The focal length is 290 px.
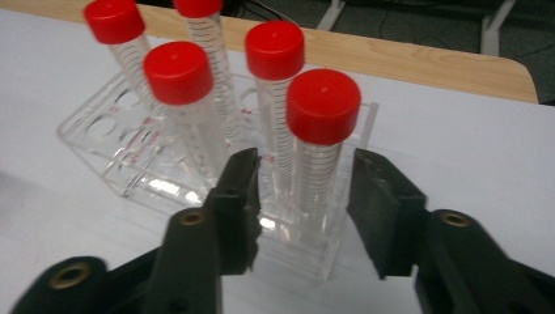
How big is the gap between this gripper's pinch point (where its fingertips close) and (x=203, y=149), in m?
0.040

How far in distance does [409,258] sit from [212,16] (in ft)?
0.400

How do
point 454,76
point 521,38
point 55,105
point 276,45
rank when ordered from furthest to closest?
point 521,38 > point 454,76 > point 55,105 > point 276,45

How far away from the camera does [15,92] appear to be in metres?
0.287

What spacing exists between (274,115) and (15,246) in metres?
0.205

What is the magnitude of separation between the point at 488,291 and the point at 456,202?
17.2cm

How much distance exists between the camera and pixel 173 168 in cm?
21.5

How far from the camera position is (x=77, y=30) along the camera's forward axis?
0.351 meters

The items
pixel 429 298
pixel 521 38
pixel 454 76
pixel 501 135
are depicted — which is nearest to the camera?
pixel 429 298

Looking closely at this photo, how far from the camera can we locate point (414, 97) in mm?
255

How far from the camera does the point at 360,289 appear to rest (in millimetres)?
164

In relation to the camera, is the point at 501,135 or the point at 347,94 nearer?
the point at 347,94

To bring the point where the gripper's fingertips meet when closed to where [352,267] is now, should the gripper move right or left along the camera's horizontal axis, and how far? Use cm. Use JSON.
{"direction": "right", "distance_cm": 3.6}

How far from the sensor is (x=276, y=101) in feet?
0.357

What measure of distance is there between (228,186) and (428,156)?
0.192 metres

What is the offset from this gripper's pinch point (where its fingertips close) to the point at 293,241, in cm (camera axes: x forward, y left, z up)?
(6.9, -0.2, -4.8)

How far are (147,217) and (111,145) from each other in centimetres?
7.3

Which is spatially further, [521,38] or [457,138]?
[521,38]

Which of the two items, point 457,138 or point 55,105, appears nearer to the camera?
point 457,138

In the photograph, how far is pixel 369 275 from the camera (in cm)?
16.8

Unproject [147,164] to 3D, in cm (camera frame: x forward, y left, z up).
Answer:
(21.4, 9.8, -0.6)

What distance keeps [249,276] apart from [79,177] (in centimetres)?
15.7

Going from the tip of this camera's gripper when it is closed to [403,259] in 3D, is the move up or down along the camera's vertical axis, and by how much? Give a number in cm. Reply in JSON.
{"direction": "down", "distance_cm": 2.1}

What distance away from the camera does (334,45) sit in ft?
1.119

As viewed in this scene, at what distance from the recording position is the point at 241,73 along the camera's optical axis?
0.285m

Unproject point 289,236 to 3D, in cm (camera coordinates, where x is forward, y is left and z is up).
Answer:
(18.4, -0.8, -5.1)

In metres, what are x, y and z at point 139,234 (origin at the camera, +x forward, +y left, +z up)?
(0.191, 0.093, -0.053)
